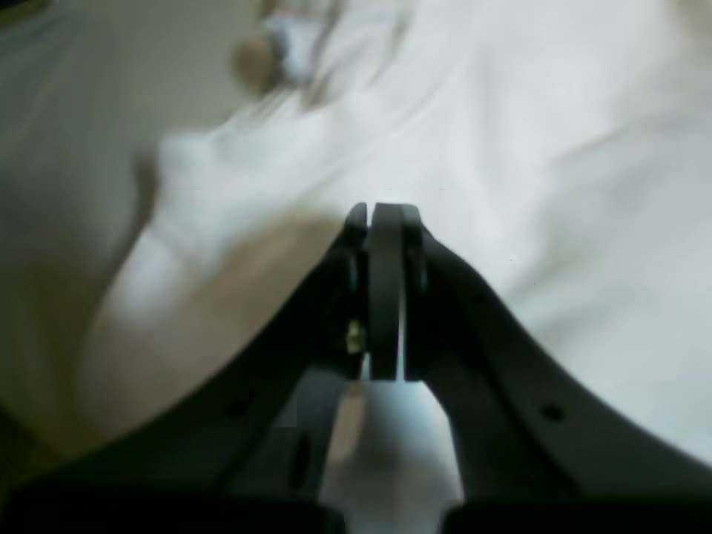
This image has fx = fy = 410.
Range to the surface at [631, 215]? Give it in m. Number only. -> 0.161
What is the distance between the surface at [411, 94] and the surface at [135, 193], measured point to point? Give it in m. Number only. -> 0.131
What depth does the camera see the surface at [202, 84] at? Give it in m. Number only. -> 0.198
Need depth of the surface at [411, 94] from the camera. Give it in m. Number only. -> 0.185
